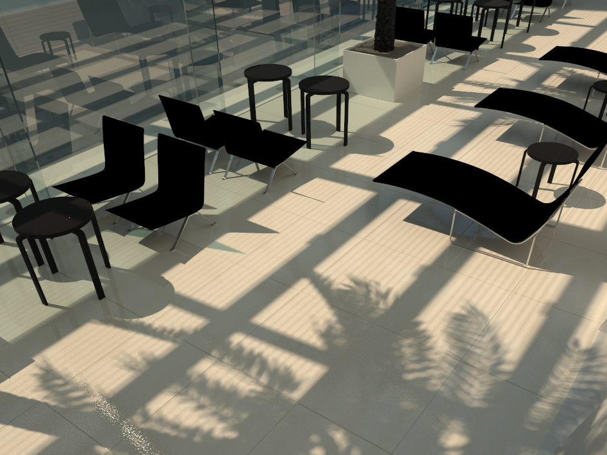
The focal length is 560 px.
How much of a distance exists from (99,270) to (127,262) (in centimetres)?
29

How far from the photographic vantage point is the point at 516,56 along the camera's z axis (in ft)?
38.0

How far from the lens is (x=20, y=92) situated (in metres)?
6.32

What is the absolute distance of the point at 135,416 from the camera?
4.02m

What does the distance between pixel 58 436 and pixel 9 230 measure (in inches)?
129

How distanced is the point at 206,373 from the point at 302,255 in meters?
1.85

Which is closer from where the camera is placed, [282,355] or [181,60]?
[282,355]

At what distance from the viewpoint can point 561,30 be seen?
13132mm

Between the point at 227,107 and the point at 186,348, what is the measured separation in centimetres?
514

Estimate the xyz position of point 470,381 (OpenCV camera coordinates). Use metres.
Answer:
(1.31, 1.20, 4.25)

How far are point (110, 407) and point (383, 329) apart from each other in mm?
2338

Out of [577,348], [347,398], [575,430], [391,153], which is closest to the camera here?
[575,430]

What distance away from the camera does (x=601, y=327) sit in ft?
15.5

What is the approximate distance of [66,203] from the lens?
17.2 feet

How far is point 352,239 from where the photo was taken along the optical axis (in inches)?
239

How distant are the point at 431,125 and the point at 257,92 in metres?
2.79

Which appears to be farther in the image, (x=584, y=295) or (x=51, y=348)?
(x=584, y=295)

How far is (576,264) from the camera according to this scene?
220 inches

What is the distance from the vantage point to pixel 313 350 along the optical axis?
459 cm

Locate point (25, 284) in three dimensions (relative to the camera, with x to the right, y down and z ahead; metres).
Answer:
(-2.72, 0.55, 5.50)

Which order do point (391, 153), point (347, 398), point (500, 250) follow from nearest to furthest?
1. point (347, 398)
2. point (500, 250)
3. point (391, 153)

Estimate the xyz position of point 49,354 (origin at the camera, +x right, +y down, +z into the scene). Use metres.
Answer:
(-2.15, 1.06, 4.63)

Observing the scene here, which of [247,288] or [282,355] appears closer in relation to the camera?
[282,355]
